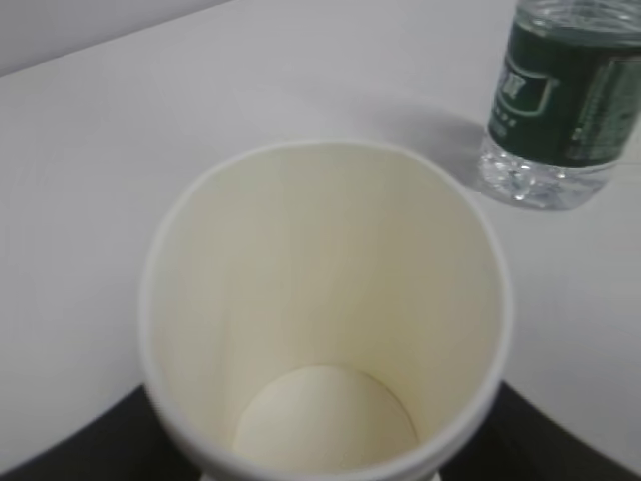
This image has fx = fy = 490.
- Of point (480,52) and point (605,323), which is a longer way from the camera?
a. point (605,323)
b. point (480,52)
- b
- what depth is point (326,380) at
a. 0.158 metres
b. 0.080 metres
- a
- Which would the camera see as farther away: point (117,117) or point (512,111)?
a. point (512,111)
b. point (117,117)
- b
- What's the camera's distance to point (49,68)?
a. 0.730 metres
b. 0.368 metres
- b
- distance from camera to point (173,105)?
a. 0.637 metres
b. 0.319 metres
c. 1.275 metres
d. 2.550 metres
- b
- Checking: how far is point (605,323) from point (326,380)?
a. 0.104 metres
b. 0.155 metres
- a
